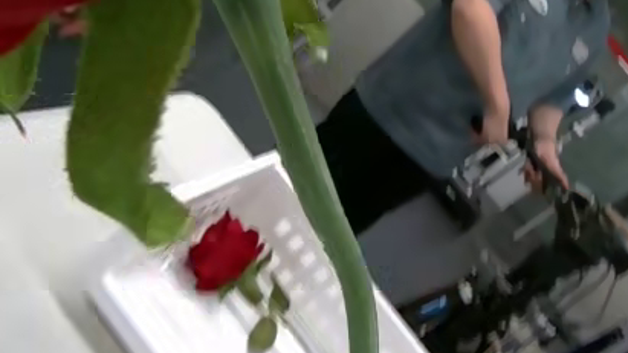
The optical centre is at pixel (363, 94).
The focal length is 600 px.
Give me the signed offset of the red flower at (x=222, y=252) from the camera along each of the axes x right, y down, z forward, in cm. -14.8, 16.5, 62.6
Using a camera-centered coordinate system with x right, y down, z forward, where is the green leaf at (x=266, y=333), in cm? -10.8, 26.7, 66.7
